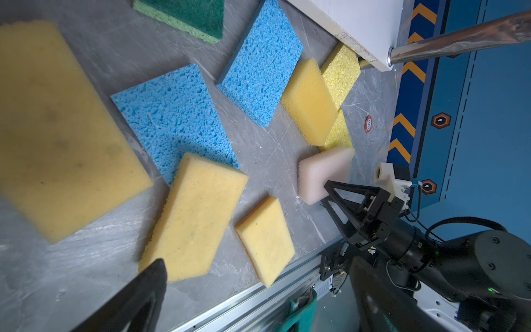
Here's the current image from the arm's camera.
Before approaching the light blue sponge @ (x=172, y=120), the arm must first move 75 millimeters to the left and 45 millimeters up.
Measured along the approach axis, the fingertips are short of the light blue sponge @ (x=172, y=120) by 104 millimeters.
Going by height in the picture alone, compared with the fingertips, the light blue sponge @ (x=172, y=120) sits higher.
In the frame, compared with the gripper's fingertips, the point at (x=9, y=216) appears higher.
